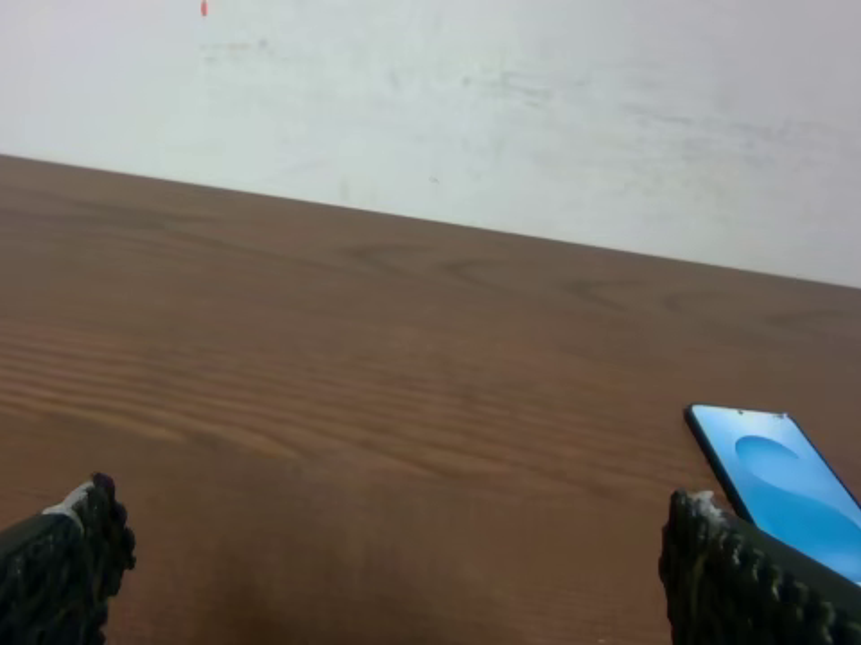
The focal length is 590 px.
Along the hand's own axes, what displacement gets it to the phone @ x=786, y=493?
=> right by 22.2cm, down by 16.2cm, forward by 18.5cm
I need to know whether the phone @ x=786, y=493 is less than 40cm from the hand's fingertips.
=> yes
